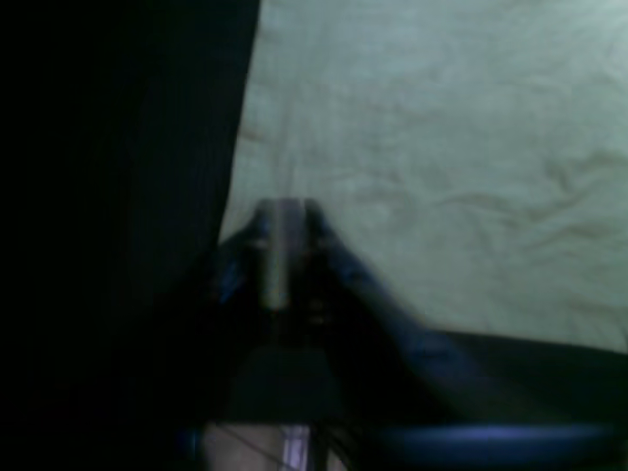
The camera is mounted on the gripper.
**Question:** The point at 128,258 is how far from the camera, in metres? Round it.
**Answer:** 0.19 metres

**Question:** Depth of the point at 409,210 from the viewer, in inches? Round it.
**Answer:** 10 inches

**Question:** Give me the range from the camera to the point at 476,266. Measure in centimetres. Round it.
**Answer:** 25 centimetres

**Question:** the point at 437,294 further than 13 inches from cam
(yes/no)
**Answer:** No

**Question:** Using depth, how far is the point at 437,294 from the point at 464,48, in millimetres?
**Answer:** 202 millimetres

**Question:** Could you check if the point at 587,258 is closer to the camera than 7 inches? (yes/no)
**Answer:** No

